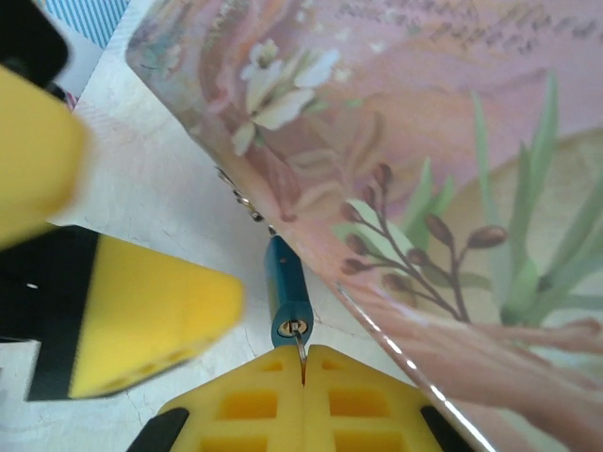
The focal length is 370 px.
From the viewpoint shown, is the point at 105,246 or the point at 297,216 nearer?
the point at 297,216

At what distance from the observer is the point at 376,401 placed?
0.070 meters

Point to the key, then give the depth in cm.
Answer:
[301, 350], 8.6 cm

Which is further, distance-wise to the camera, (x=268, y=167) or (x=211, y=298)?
(x=211, y=298)

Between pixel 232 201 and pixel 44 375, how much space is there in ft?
0.434

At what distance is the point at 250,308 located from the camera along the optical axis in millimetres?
190

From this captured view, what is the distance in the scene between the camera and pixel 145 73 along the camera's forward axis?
0.149 metres

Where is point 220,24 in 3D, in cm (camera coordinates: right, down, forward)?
(-2.5, -6.6, 12.0)

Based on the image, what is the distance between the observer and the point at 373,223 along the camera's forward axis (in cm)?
6.0

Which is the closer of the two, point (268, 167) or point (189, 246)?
point (268, 167)

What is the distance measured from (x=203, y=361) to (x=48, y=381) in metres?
0.086

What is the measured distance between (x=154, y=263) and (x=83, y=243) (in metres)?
0.031

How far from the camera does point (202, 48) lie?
0.401 ft

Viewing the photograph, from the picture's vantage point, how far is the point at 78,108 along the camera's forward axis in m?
0.513

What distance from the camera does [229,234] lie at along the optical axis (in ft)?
0.720

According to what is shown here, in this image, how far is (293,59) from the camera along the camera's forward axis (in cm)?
8.8

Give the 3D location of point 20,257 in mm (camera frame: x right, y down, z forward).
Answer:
(-95, 10, 125)

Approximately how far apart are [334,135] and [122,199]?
30.1 cm
